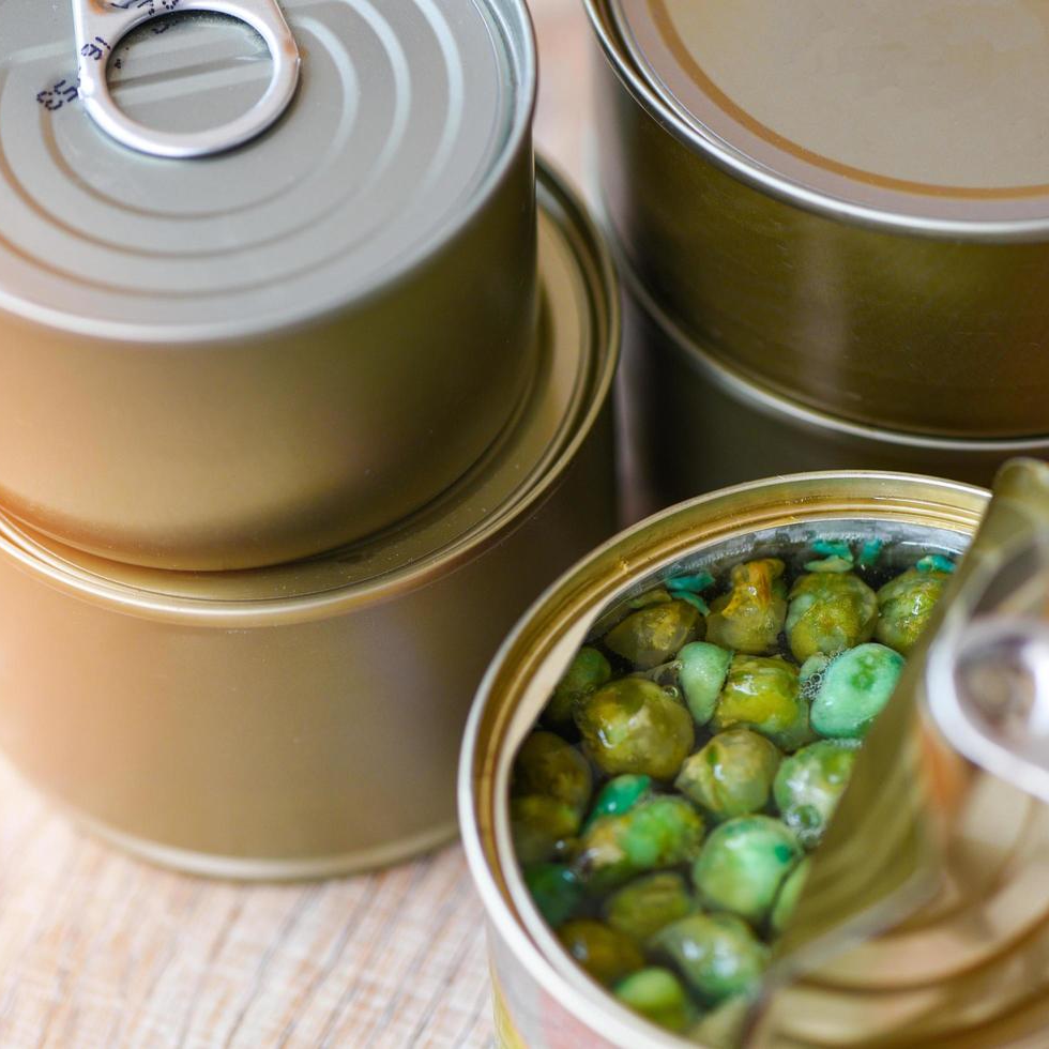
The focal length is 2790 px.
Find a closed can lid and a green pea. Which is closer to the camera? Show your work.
Closed can lid: pixel (434, 525), depth ≈ 28.3 cm
Green pea: pixel (639, 842), depth ≈ 25.5 cm
Comparison: 25.5 < 28.3
Closer: green pea
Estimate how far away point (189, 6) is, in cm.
27.8
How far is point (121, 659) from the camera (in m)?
0.285
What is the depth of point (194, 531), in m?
0.271
